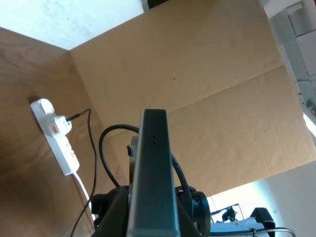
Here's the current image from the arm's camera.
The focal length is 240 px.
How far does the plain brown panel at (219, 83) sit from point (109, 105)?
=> 0.456 m.
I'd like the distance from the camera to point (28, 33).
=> 0.676 m.
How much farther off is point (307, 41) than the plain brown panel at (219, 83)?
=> 1.798 m.
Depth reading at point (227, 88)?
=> 0.935 m.
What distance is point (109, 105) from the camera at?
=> 0.987 m.
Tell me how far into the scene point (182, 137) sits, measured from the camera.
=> 0.976 m.
